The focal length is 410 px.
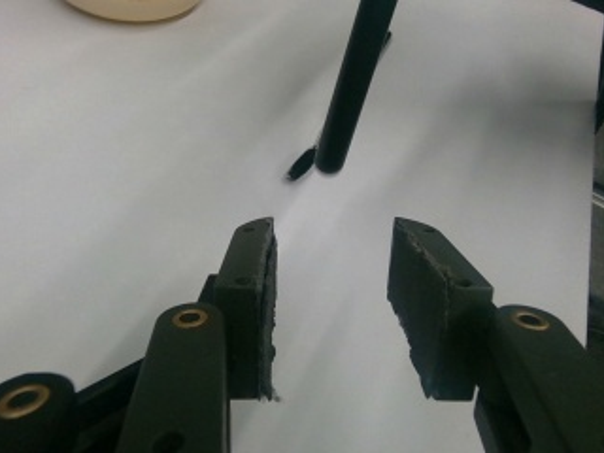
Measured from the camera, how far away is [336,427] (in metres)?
0.15

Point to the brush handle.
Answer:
[352,85]

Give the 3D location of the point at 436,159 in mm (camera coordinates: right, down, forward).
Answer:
(78, -39, 238)

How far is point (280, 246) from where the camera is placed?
18.4 centimetres

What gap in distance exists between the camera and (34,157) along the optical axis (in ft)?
0.60

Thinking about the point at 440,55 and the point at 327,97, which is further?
the point at 440,55

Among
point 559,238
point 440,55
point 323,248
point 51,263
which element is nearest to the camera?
point 51,263

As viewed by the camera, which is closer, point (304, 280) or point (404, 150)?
point (304, 280)

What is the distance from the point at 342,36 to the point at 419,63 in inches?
2.30

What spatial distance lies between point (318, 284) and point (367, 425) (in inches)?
2.29

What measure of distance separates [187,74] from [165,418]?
0.729 feet

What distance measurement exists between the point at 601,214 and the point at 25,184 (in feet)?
3.86

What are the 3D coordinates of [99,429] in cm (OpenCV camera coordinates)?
(-3.1, 3.1, 6.2)

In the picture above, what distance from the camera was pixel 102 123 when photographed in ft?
0.67

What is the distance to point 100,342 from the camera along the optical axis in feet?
0.48

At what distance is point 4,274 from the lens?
0.499 feet

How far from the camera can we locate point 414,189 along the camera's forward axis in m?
0.22

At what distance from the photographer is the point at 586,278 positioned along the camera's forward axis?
211 millimetres
